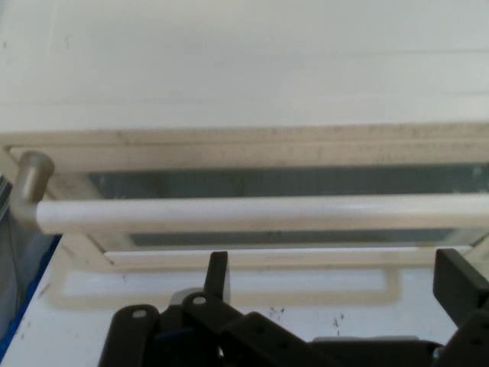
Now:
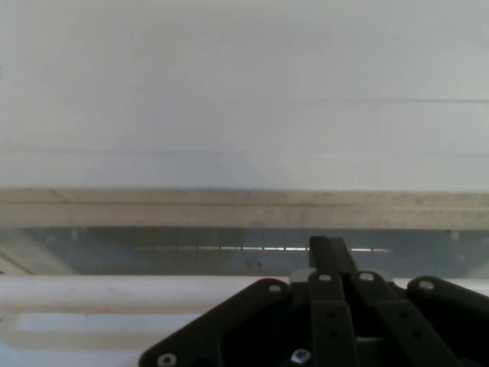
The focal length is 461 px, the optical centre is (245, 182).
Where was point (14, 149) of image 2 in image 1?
[84, 102]
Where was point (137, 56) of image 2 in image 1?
[177, 28]
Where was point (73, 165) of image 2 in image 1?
[132, 113]
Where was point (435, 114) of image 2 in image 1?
[426, 63]
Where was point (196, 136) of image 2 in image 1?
[229, 88]
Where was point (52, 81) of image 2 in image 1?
[110, 49]
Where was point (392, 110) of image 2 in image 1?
[390, 62]
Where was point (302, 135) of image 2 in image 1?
[316, 84]
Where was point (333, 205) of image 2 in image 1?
[344, 140]
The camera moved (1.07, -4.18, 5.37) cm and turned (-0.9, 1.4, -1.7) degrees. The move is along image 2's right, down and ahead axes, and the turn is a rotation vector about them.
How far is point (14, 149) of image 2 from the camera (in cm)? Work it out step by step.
Match in image 1: (84, 102)
Lens distortion: small
Without the rotation = (84, 102) rotated by (0.9, -1.4, 1.7) degrees = (73, 89)
Parallax in y = 89 - 149 = -60 px
Pixels from centre = 89 - 182 = -93 px
Depth = (focal length * move down - pixels from centre * move ahead) / parallax = (461 * (-4.18) - (-93) * 5.37) / (-60) = (-1926.98 - (-499.41)) / (-60) = -1427.57 / (-60) = 23.8 cm
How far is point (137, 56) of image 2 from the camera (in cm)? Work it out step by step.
Match in image 1: (177, 28)
Lens distortion: small
Without the rotation = (177, 28) rotated by (0.9, -1.4, 1.7) degrees = (170, 17)
Parallax in y = 17 - 56 = -39 px
Pixels from centre = 17 - 182 = -165 px
Depth = (focal length * move down - pixels from centre * move ahead) / parallax = (461 * (-4.18) - (-165) * 5.37) / (-39) = (-1926.98 - (-886.05)) / (-39) = -1040.93 / (-39) = 26.7 cm
